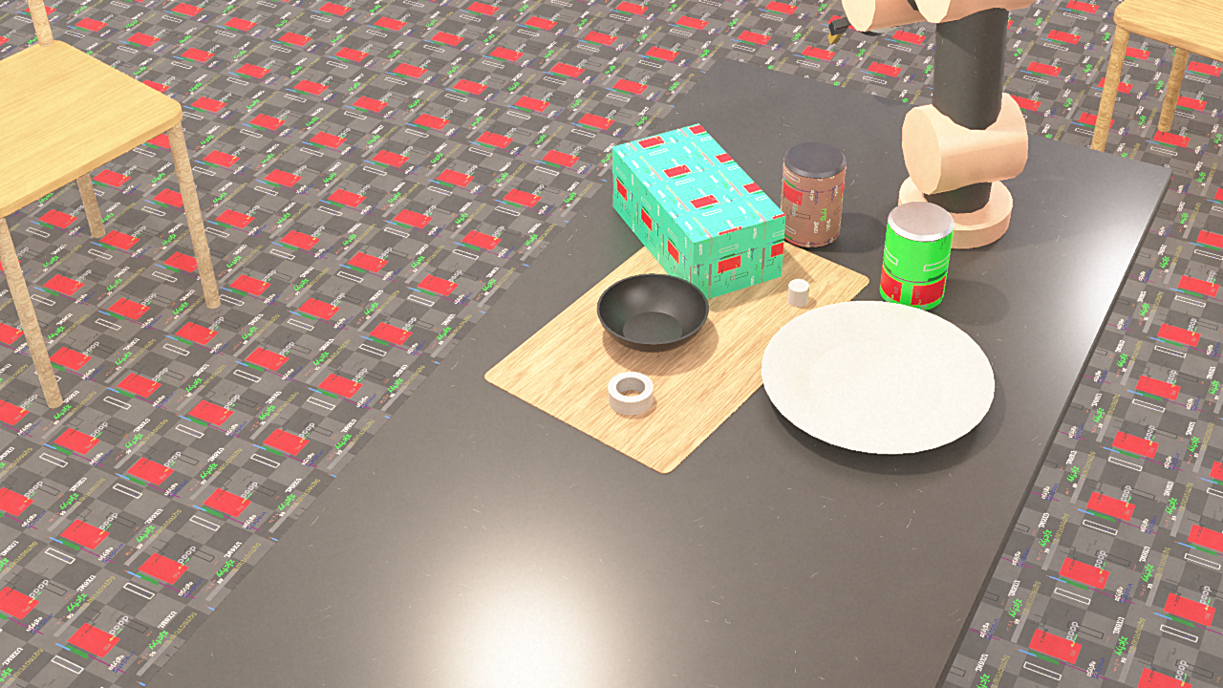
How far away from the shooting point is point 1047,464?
9.425 feet

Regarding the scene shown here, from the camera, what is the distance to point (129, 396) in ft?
9.998

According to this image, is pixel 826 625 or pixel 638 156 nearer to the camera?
pixel 826 625

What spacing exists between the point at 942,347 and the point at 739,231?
26.3 centimetres

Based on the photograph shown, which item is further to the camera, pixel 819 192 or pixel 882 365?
pixel 819 192

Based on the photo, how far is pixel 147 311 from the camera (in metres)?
3.242

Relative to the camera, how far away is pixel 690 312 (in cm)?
184.7

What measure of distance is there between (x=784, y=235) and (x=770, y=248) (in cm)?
9.0

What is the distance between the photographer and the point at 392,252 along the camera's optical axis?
3.378m

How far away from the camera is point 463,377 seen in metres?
1.791

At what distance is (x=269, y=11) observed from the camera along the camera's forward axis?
417.4cm

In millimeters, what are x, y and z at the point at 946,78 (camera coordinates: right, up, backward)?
(387, 306, -1864)

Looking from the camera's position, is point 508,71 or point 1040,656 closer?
point 1040,656

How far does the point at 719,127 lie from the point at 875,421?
1.976 ft

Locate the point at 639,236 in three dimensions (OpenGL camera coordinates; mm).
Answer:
(34, 131, -1974)

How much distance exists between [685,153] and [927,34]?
225.7 cm

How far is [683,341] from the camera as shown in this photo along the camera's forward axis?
1.783 meters
